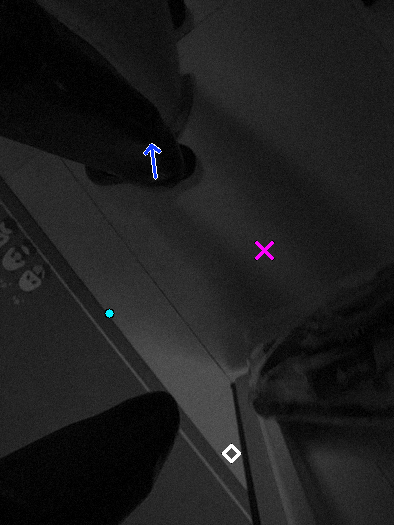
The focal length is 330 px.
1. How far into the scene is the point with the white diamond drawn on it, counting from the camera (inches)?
25.9 inches
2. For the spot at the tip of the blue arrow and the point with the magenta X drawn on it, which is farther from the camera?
the point with the magenta X drawn on it
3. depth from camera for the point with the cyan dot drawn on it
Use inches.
25.4 inches
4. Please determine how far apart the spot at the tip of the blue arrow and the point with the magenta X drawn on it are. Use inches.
22.2 inches
